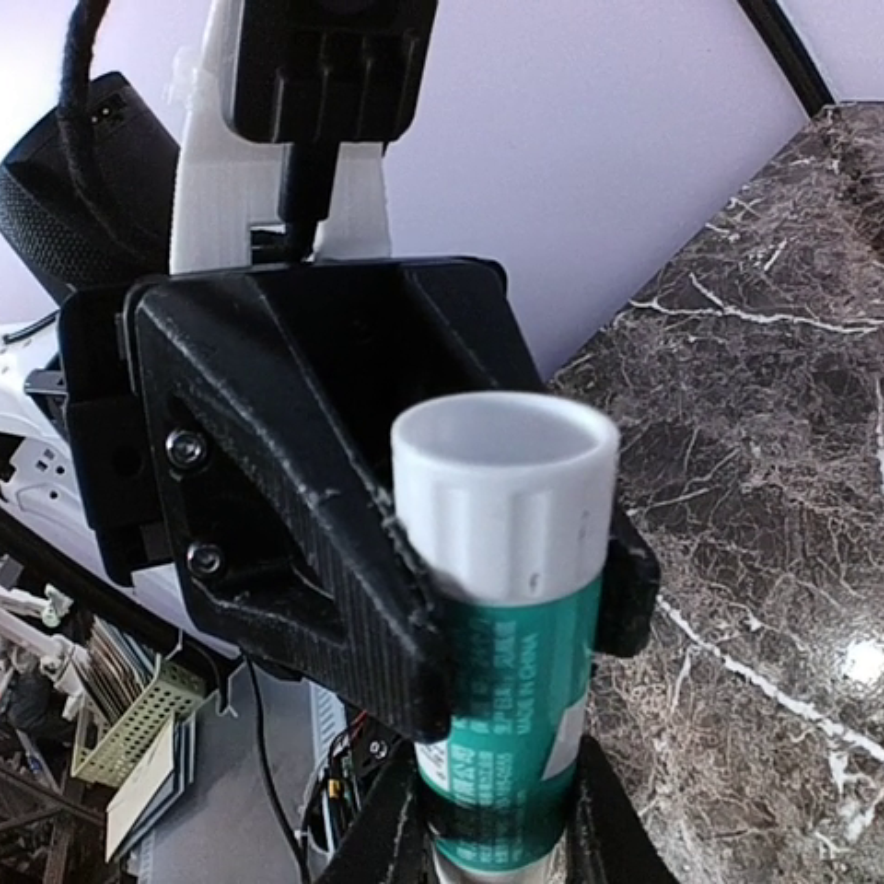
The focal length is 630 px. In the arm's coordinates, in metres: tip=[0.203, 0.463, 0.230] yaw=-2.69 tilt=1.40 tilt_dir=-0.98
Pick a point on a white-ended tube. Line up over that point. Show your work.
White-ended tube: at (503, 474)
Spot straight below the gripper: (494, 763)
Error right in the image ≈ 0.039 m
Error up in the image ≈ 0.001 m
Image right, in the arm's axes = (cos(yaw), sin(yaw)) = (cos(-2.69), sin(-2.69)) = (-0.900, -0.436)
Image up, in the arm's axes = (-sin(yaw), cos(yaw)) = (0.436, -0.900)
Move = error right × image right + error up × image up = 0.039 × (-0.900, -0.436) + 0.001 × (0.436, -0.900) = (-0.035, -0.018) m
Goal = tip + move = (0.203, 0.463) + (-0.035, -0.018) = (0.168, 0.445) m
Length of the move = √((-0.035)² + (-0.018)²) = 0.039 m
Lined up already (within 0.02 m)? 0.039 ≥ 0.02, so no
